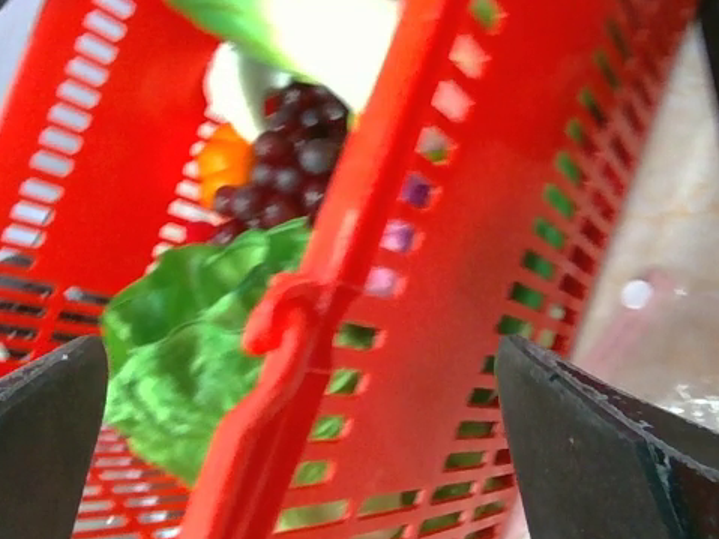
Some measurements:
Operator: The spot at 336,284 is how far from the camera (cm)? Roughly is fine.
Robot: 17
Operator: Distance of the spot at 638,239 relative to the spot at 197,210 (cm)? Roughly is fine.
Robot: 30
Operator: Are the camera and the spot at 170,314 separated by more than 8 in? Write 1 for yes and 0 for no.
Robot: 1
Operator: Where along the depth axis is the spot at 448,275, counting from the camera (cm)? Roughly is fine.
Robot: 23
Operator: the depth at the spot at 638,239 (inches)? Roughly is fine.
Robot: 14
